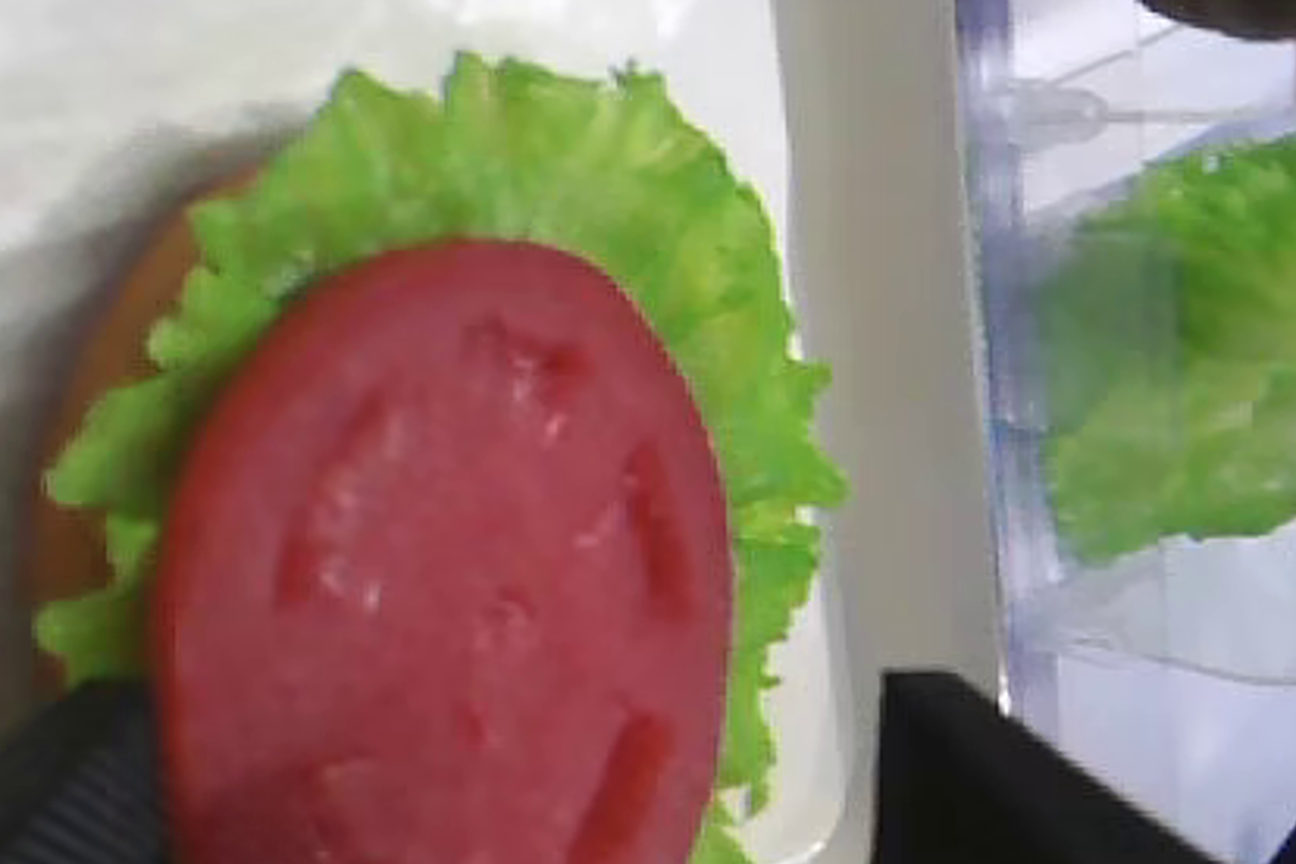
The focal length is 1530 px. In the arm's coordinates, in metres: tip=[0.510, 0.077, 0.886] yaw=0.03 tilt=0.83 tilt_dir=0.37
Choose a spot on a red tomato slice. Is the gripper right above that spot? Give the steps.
Red tomato slice: pixel (439, 640)
Spot straight below the gripper: (306, 711)
Offset right in the picture ≈ 0.017 m
Offset up in the picture ≈ 0.003 m
Picture right, in the arm's axes = (cos(yaw), sin(yaw)) = (cos(0.03), sin(0.03)) = (1.000, 0.030)
Picture up, in the arm's axes = (-sin(yaw), cos(yaw)) = (-0.030, 1.000)
Move = offset right * picture right + offset up * picture up = 0.017 * (1.000, 0.030) + 0.003 * (-0.030, 1.000) = (0.017, 0.004) m
Target = tip + move = (0.510, 0.077) + (0.017, 0.004) = (0.527, 0.081) m
Distance to move = sqrt(0.017^2 + 0.004^2) = 0.017 m
Lined up (within 0.02 m)? 0.017 < 0.02, so yes
